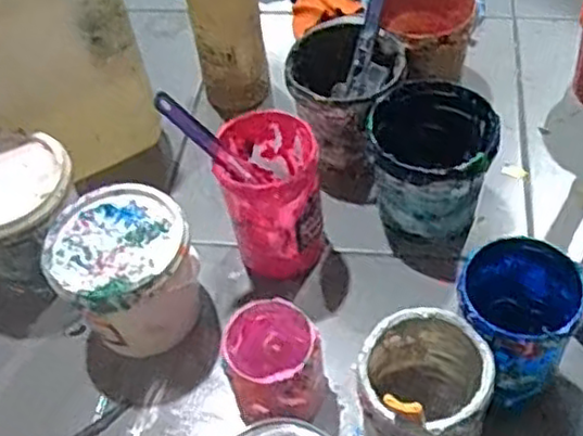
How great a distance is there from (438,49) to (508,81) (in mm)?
157

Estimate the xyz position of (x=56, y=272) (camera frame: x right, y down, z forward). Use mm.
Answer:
(-199, 46, 647)

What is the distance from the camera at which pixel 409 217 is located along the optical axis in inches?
29.68

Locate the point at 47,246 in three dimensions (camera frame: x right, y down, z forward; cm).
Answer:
(-21.7, 2.5, 67.6)

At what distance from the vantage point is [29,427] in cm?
69.6

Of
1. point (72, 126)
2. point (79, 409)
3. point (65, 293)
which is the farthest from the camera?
point (72, 126)

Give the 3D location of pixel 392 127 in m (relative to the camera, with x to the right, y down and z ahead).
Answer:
(0.100, -0.090, 0.737)

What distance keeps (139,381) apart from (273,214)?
206 millimetres

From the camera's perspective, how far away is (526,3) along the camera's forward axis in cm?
100.9

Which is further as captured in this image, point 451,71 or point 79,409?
point 451,71

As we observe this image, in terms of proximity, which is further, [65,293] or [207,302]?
[207,302]

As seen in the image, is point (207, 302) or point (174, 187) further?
point (174, 187)

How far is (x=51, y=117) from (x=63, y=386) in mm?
265

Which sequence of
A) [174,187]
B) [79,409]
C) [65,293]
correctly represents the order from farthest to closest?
[174,187] > [79,409] > [65,293]

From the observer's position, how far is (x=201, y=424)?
68.9 centimetres

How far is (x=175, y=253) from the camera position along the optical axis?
2.180 ft

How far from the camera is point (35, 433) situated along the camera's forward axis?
691 mm

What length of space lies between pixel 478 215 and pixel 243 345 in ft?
0.999

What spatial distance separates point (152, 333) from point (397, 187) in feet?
0.917

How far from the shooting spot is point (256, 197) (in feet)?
2.196

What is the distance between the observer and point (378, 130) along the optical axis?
735mm

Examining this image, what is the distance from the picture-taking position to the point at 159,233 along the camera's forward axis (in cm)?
67.3

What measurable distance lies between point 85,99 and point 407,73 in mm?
337
